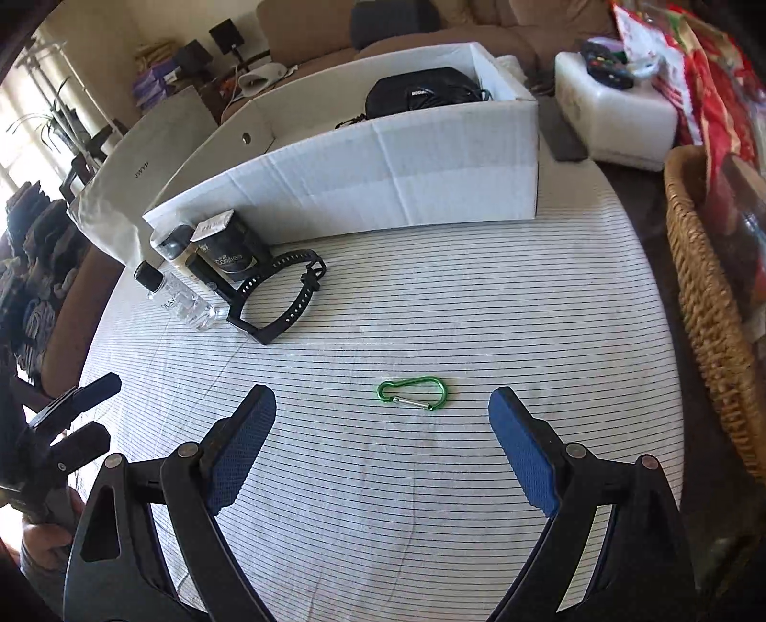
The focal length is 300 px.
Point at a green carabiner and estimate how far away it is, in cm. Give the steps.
Position in the image: (424, 379)
Edges: (380, 383), (447, 396)
Size in pixels = sqrt((447 - 380)^2 + (396 - 383)^2) = 68 px
Real size: about 4.5 cm
Depth = focal length * real size / size in pixels = 300 * 4.5 / 68 = 19.9 cm
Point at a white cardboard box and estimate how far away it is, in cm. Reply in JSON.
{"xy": [299, 178], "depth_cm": 20.5}
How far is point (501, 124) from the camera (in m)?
0.147
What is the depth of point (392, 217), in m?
0.237
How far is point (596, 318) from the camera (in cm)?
16.6
